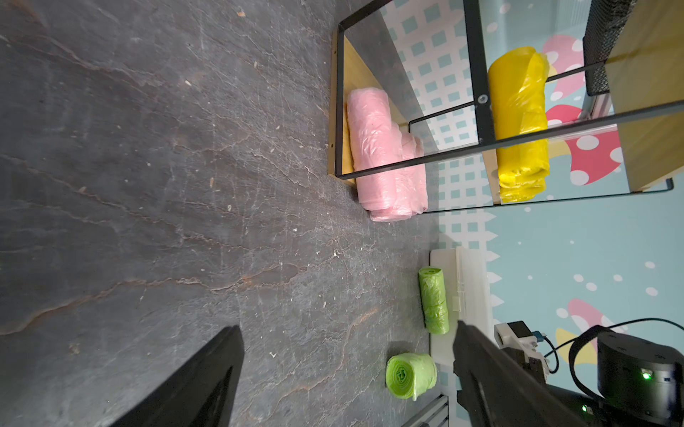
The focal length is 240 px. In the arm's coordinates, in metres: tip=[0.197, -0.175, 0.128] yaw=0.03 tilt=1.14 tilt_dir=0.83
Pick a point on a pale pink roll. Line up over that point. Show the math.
Pale pink roll: pixel (376, 144)
Going straight down, the gripper lands at: (196, 313)
Error right in the image ≈ 0.162 m
Error up in the image ≈ 0.168 m
Image right, in the arm's axes = (cos(yaw), sin(yaw)) = (cos(0.03), sin(0.03)) = (1.000, 0.030)
Image up, in the arm's axes = (-sin(yaw), cos(yaw)) = (-0.030, 1.000)
Move = error right × image right + error up × image up = 0.162 × (1.000, 0.030) + 0.168 × (-0.030, 1.000) = (0.157, 0.173) m
New position = tip + move = (0.197, -0.175) + (0.157, 0.173) = (0.354, -0.002) m
Length of the move = √(0.157² + 0.173²) = 0.234 m
Lined up before the move (within 0.02 m)? 0.234 ≥ 0.02, so no
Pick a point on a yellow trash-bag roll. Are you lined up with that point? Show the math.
Yellow trash-bag roll: pixel (518, 73)
Going straight down, the gripper lands at: (196, 313)
Error right in the image ≈ 0.194 m
Error up in the image ≈ 0.215 m
Image right, in the arm's axes = (cos(yaw), sin(yaw)) = (cos(0.03), sin(0.03)) = (1.000, 0.030)
Image up, in the arm's axes = (-sin(yaw), cos(yaw)) = (-0.030, 1.000)
Move = error right × image right + error up × image up = 0.194 × (1.000, 0.030) + 0.215 × (-0.030, 1.000) = (0.188, 0.221) m
New position = tip + move = (0.197, -0.175) + (0.188, 0.221) = (0.385, 0.046) m
Length of the move = √(0.188² + 0.221²) = 0.290 m
Lined up (within 0.02 m)? 0.290 ≥ 0.02, so no
